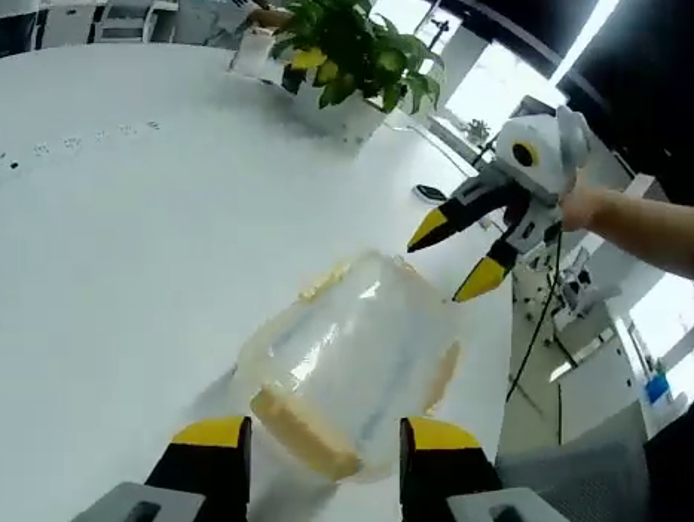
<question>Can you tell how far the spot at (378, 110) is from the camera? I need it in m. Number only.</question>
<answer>0.589</answer>
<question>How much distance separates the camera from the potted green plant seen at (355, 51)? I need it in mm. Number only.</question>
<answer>495</answer>
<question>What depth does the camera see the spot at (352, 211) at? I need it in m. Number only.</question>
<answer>0.460</answer>
